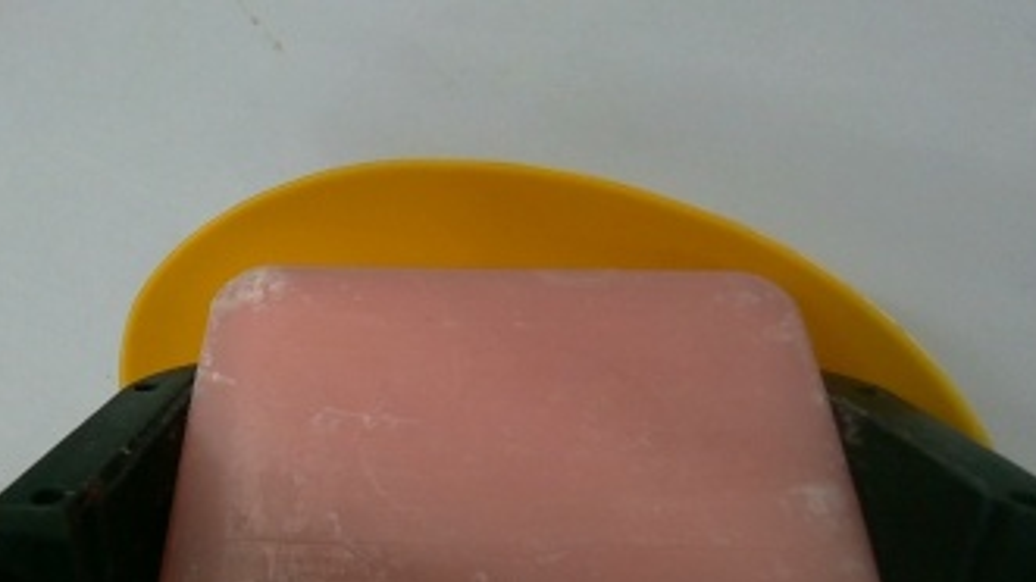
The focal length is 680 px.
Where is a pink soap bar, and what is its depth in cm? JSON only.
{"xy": [518, 517], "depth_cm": 7.1}
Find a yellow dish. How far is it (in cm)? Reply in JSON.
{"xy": [439, 214], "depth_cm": 11.3}
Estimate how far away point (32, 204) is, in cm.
20.6
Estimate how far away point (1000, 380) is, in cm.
12.9
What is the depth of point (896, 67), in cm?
14.9
